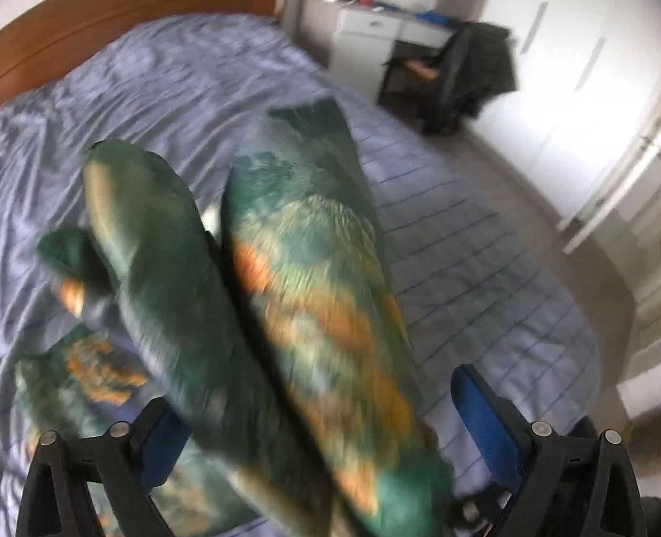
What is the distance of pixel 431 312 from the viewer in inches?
16.16

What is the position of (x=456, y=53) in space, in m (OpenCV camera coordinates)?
(0.778, -1.346, 1.322)

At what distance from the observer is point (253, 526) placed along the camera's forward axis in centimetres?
21.3

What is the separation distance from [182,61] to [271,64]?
0.373 meters

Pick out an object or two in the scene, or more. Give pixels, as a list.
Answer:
- bed [94, 125]

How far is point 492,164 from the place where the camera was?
1.909 meters

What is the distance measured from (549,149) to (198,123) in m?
2.176

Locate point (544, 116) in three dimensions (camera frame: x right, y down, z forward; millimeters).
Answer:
(1517, -1107, 1455)

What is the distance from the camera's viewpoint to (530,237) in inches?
58.66

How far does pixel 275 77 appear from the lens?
2.737 feet

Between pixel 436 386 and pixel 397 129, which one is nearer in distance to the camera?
pixel 436 386

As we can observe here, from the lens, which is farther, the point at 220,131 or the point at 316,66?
the point at 316,66

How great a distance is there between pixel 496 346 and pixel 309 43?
1.916 metres

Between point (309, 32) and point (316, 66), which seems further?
point (309, 32)

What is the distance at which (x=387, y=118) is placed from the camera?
29.39 inches

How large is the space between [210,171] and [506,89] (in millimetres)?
2110

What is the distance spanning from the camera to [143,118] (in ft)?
2.027

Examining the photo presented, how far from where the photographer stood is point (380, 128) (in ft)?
2.241
